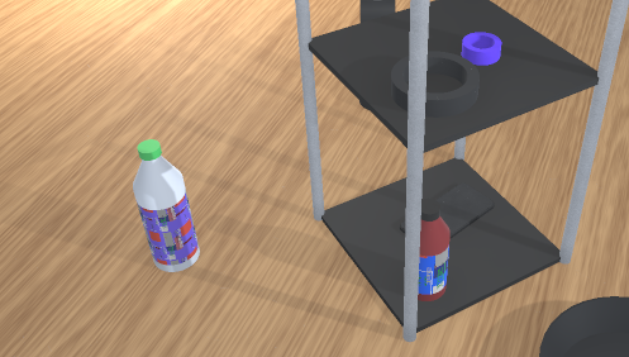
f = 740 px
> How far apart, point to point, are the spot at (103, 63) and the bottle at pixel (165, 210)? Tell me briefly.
Somewhere around 653mm.
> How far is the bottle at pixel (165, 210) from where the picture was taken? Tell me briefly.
The depth is 1047mm.
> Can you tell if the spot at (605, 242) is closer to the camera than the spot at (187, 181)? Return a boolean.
True
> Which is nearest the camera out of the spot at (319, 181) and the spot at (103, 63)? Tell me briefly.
The spot at (319, 181) is nearer the lens.
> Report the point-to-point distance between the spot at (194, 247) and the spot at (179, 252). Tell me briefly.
Roughly 29mm in a straight line.
